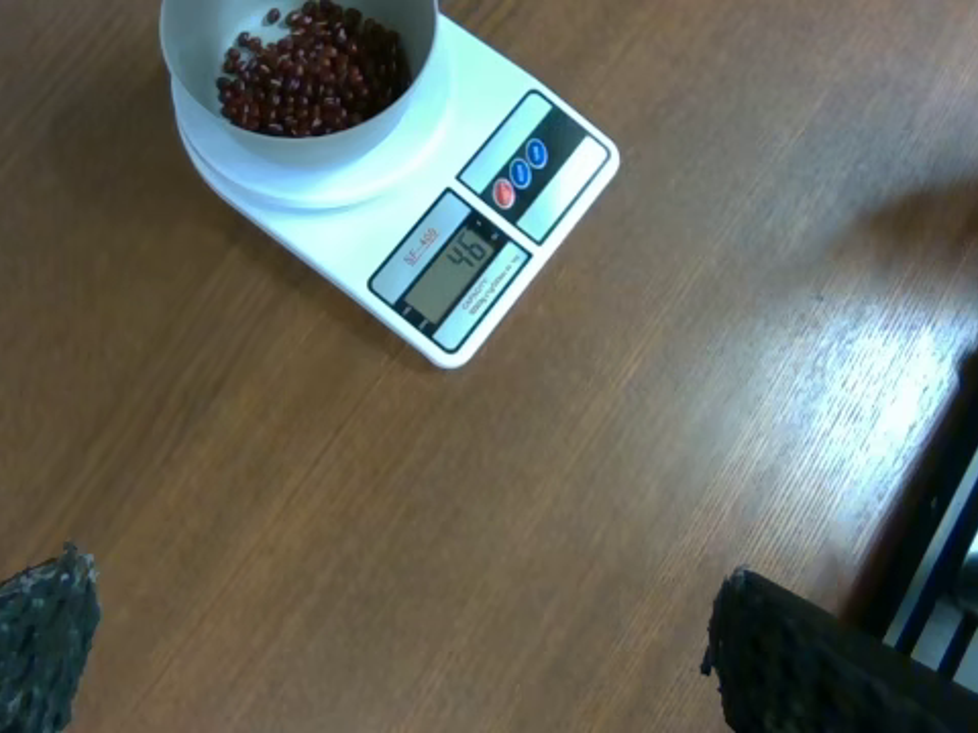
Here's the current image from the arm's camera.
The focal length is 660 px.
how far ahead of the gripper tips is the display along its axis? About 25.2 cm, forward only.
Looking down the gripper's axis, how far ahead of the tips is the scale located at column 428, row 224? Close to 26.0 cm.
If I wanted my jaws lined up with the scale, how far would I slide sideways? About 0.7 cm right, I think.
